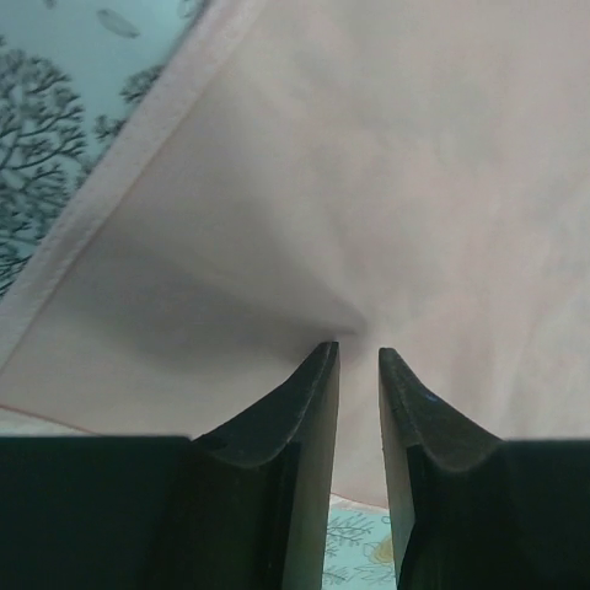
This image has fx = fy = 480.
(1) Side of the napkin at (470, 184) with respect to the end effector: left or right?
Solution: right
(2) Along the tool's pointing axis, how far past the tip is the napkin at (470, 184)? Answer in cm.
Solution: 3.1 centimetres
